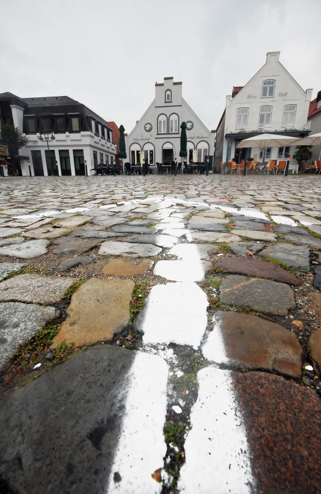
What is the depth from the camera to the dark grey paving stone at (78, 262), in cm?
173.8
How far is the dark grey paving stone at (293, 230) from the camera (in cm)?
252.8
